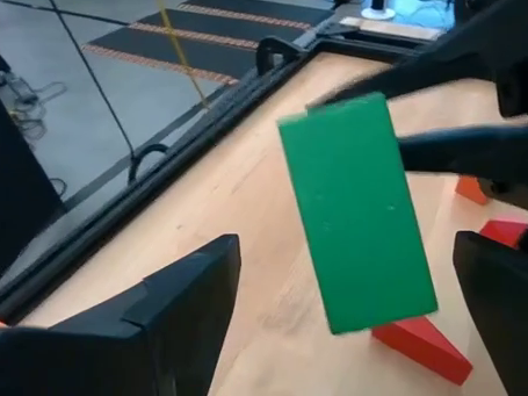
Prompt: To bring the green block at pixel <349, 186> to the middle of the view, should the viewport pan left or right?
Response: right

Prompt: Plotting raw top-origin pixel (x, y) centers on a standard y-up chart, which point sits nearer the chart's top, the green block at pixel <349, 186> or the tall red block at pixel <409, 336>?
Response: the tall red block

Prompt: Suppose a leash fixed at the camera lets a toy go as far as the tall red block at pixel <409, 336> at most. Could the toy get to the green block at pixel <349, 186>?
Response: yes

